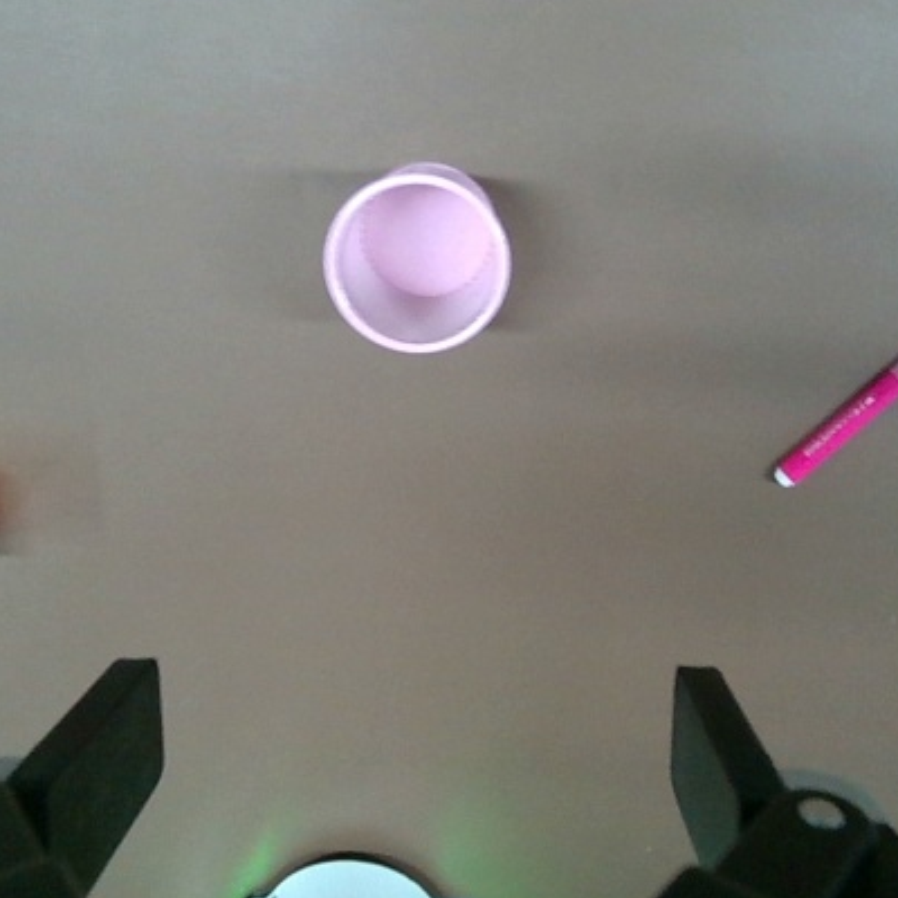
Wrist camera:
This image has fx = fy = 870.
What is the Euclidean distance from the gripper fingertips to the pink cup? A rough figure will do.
389mm
